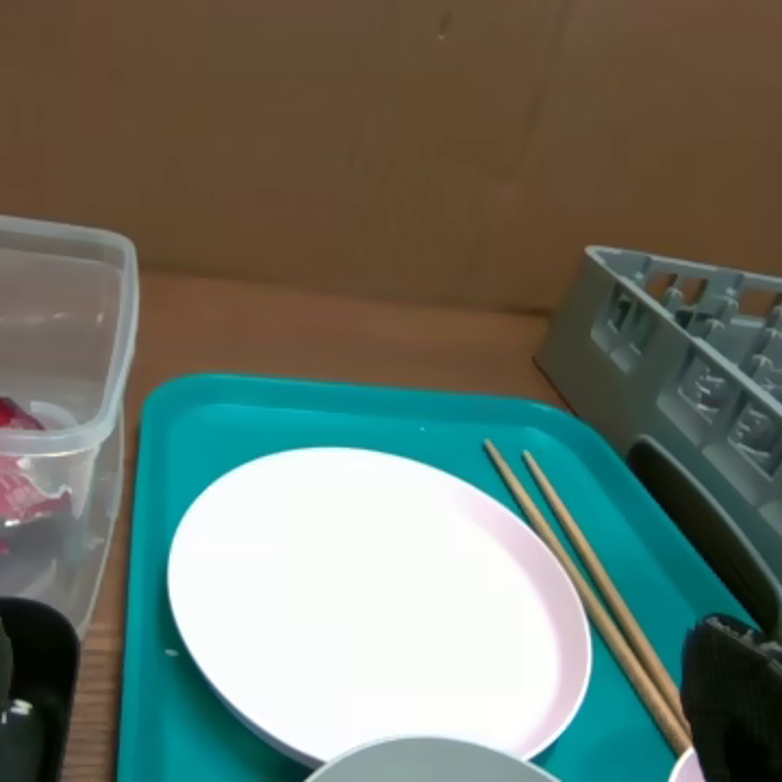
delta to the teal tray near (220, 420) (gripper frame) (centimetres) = left: 7.7, down: 12.8, forward: 30.1
